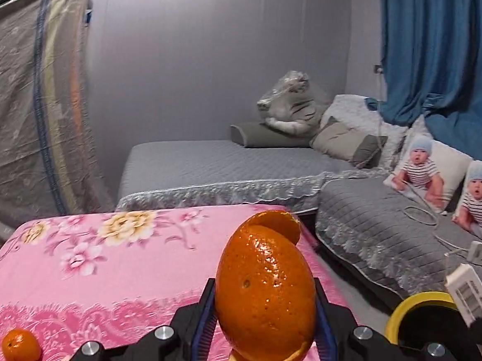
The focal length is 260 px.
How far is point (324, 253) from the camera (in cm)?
141.7
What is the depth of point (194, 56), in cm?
152.8
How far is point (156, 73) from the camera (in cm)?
146.3
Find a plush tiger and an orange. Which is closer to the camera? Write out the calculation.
Plush tiger: at (291, 109), depth ≈ 183.5 cm
Orange: at (265, 287), depth ≈ 8.8 cm
Comparison: 8.8 < 183.5
Closer: orange
